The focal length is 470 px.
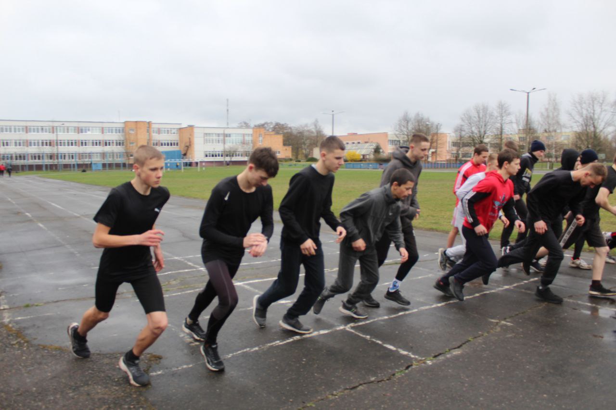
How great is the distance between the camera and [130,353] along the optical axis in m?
3.80

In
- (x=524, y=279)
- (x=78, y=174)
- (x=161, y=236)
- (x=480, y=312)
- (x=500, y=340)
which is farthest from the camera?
(x=78, y=174)

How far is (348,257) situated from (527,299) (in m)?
2.66

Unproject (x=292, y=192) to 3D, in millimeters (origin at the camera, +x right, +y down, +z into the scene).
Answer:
(-145, -124, 4512)

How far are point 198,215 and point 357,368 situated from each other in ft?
43.5

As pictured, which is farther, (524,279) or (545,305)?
(524,279)

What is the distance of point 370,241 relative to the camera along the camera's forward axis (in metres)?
5.18

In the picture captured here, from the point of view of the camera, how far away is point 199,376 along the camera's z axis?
3902 mm

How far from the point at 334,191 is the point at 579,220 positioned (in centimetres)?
2056

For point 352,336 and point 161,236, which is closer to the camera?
point 161,236

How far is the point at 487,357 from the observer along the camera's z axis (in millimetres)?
4266

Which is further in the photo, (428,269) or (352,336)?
(428,269)

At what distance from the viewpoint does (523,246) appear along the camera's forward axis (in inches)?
262

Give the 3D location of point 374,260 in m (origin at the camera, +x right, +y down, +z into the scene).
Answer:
(0.75, 0.62, 5.34)

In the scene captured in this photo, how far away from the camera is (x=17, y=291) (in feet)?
21.7

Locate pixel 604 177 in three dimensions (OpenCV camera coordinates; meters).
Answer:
(3.72, -0.34, 5.92)

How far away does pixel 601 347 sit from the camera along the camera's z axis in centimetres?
449

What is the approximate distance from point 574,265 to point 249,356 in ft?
20.4

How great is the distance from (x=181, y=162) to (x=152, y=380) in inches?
2980

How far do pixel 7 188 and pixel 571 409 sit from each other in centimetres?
4232

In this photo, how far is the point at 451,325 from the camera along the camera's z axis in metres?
5.13

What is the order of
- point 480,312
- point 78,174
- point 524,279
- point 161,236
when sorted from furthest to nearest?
point 78,174 → point 524,279 → point 480,312 → point 161,236

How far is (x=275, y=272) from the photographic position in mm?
7641
